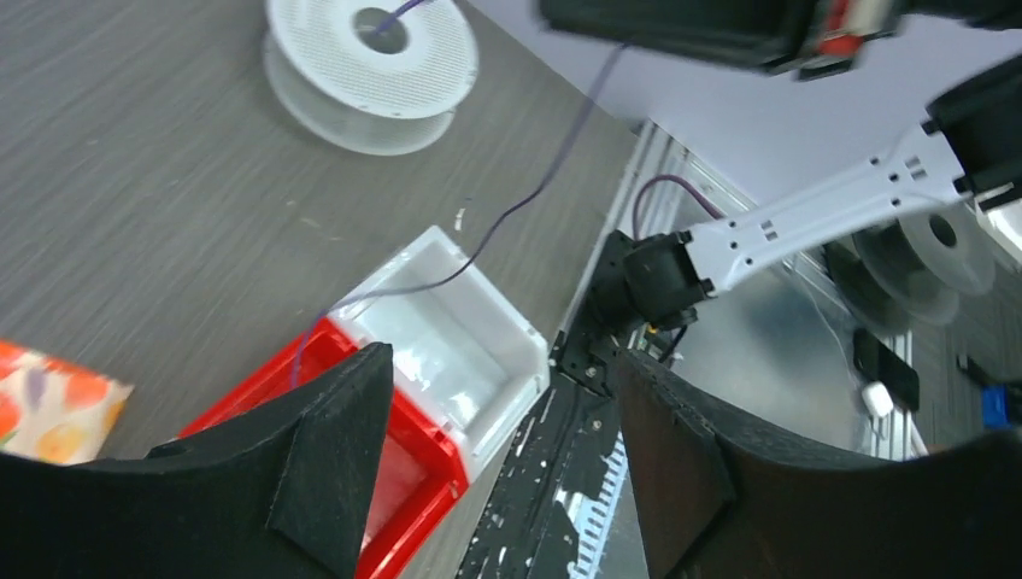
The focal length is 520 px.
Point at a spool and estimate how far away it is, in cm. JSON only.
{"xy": [370, 85], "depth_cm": 47.4}
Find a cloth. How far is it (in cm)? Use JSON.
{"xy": [62, 403], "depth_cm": 34.2}
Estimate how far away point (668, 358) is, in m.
0.613
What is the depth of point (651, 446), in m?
0.111
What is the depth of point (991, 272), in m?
0.750
